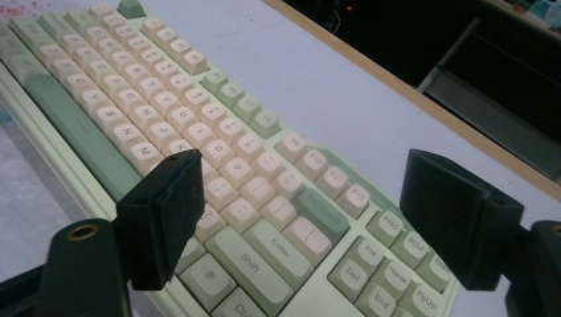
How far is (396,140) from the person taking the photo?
0.321 m

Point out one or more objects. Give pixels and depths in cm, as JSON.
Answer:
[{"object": "keyboard", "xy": [164, 99], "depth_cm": 20.6}]

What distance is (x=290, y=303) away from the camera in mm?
147

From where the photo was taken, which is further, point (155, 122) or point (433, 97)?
point (433, 97)

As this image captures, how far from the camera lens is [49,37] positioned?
215 millimetres

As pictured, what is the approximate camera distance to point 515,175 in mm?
352

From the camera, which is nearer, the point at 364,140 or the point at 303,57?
the point at 364,140

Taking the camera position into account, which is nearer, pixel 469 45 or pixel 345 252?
pixel 345 252

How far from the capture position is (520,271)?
64 millimetres

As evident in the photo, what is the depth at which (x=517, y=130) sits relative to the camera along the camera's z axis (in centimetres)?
138.8

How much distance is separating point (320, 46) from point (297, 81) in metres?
0.119

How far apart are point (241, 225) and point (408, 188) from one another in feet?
0.310

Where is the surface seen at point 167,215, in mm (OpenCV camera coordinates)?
(-28, 14, 71)

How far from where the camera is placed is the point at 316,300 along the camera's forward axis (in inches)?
5.93

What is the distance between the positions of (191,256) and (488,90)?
1681mm

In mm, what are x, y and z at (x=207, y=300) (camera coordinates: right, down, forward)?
(-34, 66, 134)

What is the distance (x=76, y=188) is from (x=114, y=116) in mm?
51

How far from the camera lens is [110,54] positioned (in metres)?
0.224
